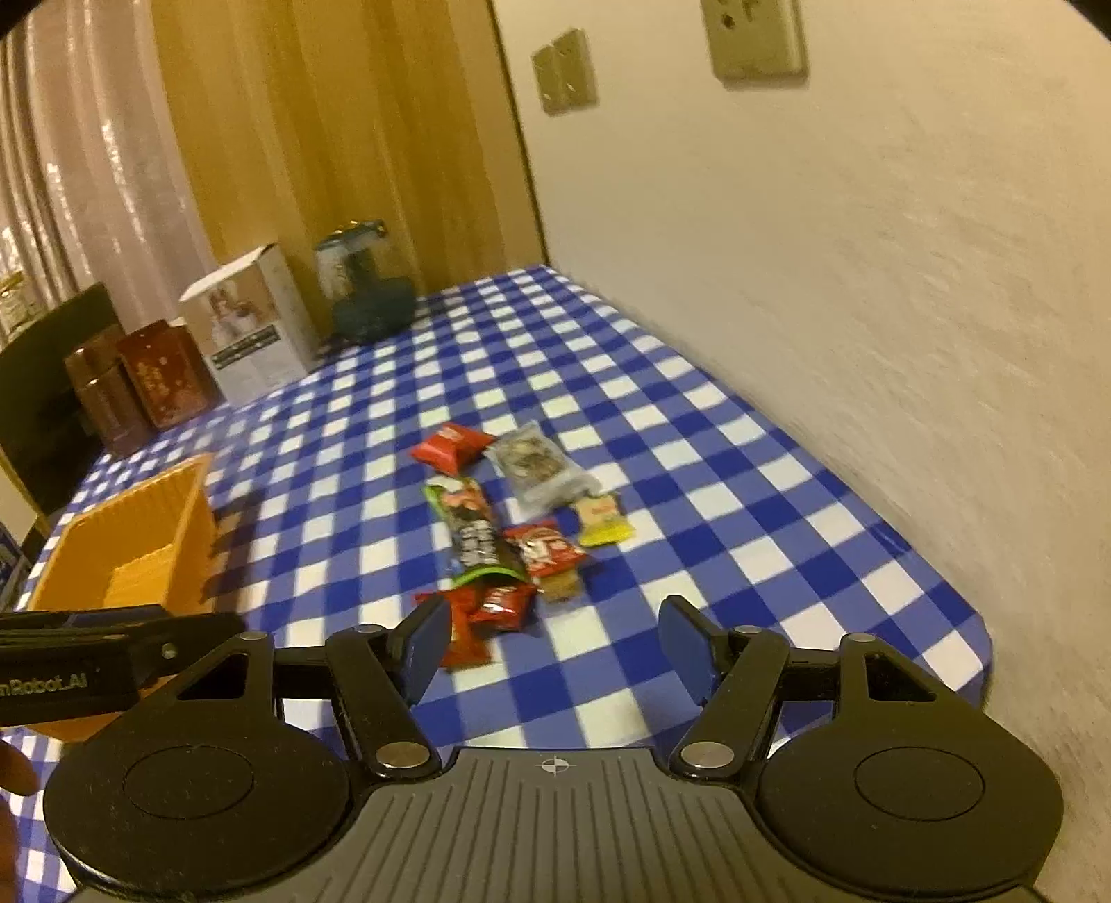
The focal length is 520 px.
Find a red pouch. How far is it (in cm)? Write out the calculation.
Position in the image: (453, 449)
Edge pixels: (437, 431), (470, 463)
Apparent size = √((470 − 437)² + (463 − 431)²) = 46 px
Actual size ≈ 3.6 cm
Depth = focal length × actual size ÷ apparent size = 520 × 3.6 ÷ 46 = 40.7 cm
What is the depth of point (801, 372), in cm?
31.6
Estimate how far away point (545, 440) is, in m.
0.372
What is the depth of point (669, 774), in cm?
5.5
